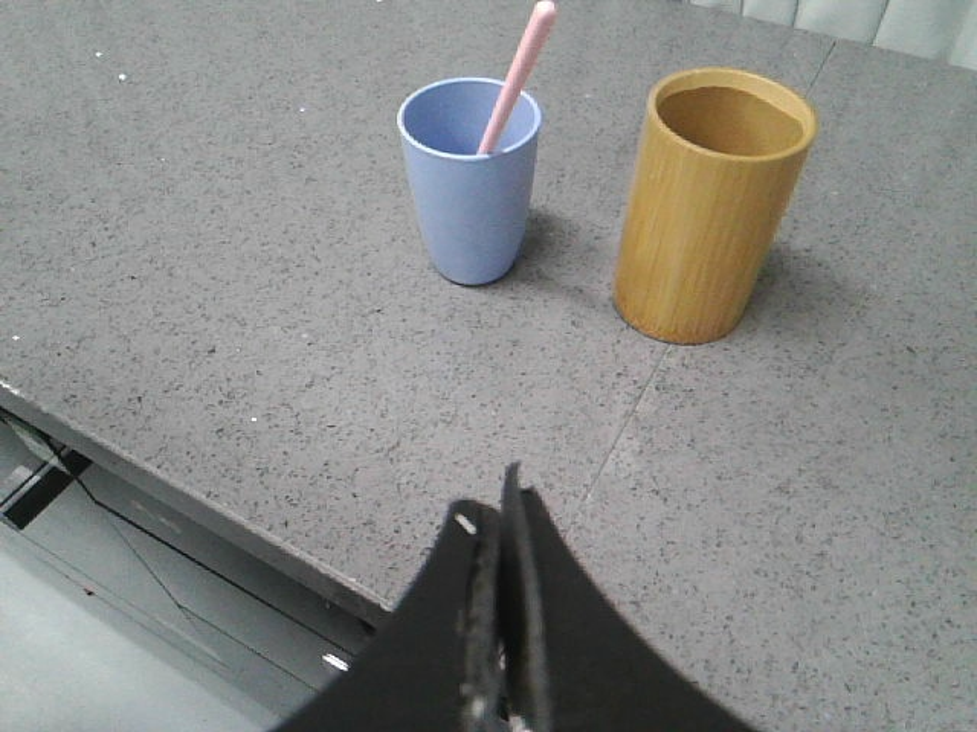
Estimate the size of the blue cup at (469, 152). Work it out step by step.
True size ≈ 12.1 cm
Opposite edges: (469, 78), (469, 284)
Apparent size = 284 − 78 = 206 px
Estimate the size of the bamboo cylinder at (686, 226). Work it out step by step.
True size ≈ 14.8 cm
Opposite edges: (644, 331), (749, 73)
Apparent size = √((749 − 644)² + (331 − 73)²) = 279 px
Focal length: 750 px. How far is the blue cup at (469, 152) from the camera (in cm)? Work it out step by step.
Depth = focal length × true size ÷ apparent size = 750 × 12.1 ÷ 206 = 44.1 cm
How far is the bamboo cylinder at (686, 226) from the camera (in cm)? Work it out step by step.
Depth = focal length × true size ÷ apparent size = 750 × 14.8 ÷ 279 = 39.8 cm
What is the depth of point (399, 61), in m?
0.66
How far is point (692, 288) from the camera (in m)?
0.41
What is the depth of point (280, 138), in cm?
58.5
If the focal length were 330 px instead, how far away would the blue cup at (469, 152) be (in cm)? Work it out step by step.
Depth = focal length × true size ÷ apparent size = 330 × 12.1 ÷ 206 = 19.4 cm
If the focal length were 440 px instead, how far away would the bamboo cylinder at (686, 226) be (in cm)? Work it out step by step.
Depth = focal length × true size ÷ apparent size = 440 × 14.8 ÷ 279 = 23.3 cm
